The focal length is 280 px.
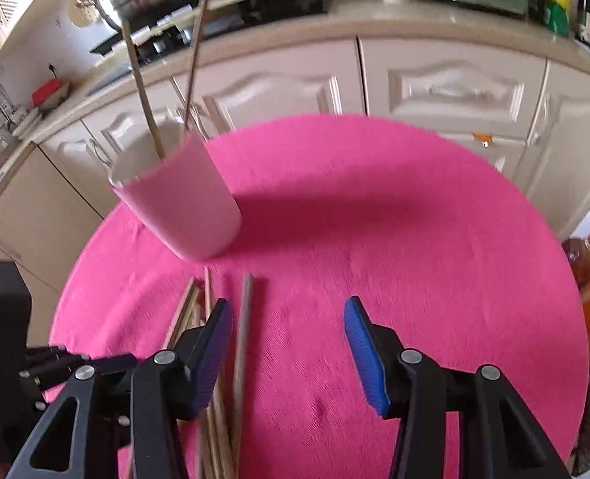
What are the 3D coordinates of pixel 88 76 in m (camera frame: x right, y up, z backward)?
(-1.142, 0.896, -1.027)

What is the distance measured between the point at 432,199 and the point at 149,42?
0.879 metres

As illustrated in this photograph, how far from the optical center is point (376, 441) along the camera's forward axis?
13.8 centimetres

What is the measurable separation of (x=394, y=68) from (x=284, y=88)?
224mm

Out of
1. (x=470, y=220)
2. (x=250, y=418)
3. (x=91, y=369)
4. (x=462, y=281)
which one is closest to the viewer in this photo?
(x=91, y=369)

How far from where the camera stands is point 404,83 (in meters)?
0.450

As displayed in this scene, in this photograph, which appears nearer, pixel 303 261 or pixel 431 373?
pixel 431 373

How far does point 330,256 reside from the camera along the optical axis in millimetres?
222

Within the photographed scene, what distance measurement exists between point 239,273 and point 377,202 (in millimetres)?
137

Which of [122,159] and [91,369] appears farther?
[122,159]

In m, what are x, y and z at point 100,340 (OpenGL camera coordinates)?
(-0.198, -0.105, -0.222)

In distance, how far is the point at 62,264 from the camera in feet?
2.983

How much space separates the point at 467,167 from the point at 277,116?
443mm

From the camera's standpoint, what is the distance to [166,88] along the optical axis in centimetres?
53.0

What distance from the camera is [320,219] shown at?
0.807ft

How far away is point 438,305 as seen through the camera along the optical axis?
179mm

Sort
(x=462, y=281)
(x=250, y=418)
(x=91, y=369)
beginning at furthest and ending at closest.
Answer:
(x=462, y=281) > (x=250, y=418) > (x=91, y=369)

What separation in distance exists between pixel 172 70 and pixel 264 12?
28.3 cm

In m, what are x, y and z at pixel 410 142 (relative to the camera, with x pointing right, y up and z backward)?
(0.128, 0.106, -0.276)

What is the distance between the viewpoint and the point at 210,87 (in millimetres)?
524

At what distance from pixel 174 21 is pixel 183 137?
0.600m

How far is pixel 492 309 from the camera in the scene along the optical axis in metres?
0.164

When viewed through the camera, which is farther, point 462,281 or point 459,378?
point 462,281
